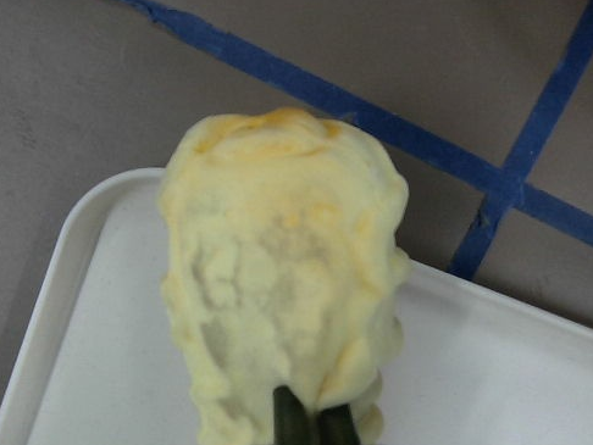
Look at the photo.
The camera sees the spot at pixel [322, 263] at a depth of 13 cm.
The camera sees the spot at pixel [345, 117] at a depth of 20 cm.
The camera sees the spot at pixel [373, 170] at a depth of 14 cm.
